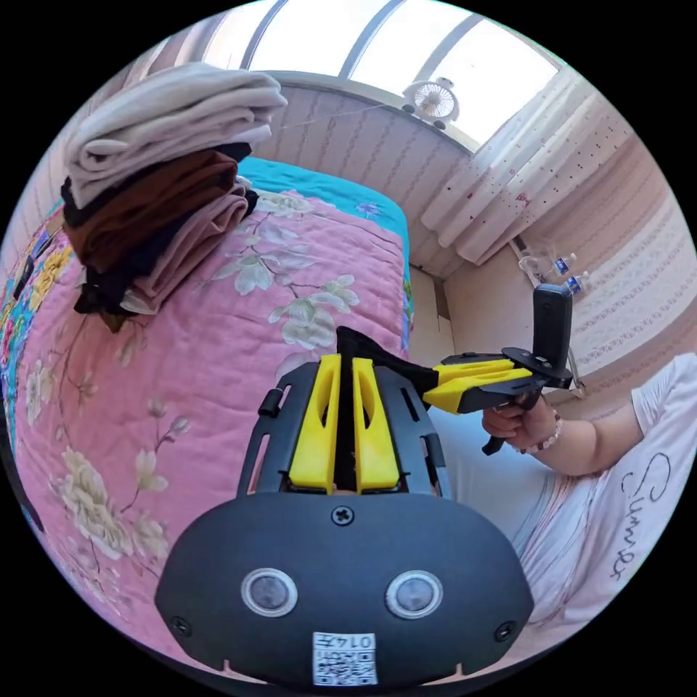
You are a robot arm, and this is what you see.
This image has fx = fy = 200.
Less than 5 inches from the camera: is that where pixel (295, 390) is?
yes
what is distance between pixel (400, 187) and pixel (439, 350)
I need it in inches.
42.6
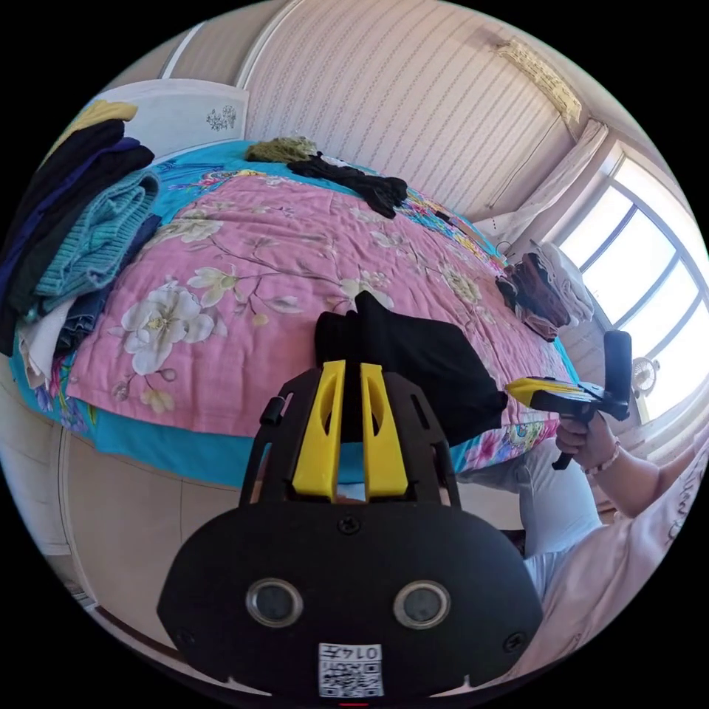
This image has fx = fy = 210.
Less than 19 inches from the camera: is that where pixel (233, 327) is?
yes
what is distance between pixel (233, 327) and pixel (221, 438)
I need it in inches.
4.9
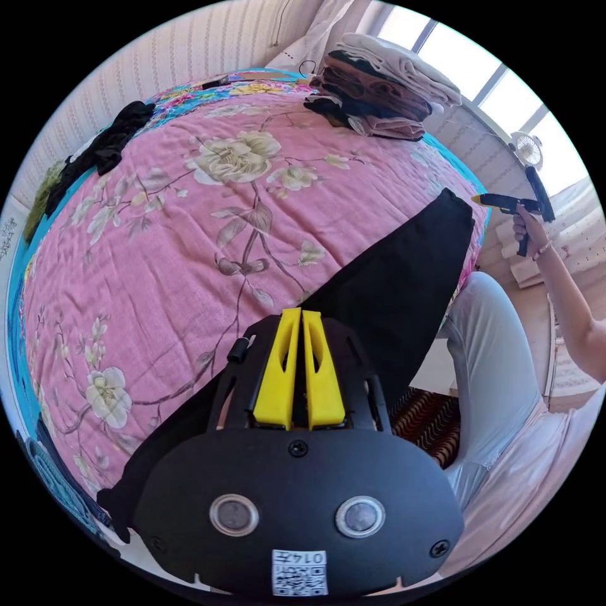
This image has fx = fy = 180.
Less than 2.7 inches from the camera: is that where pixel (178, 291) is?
no
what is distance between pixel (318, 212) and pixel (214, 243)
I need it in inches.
5.4
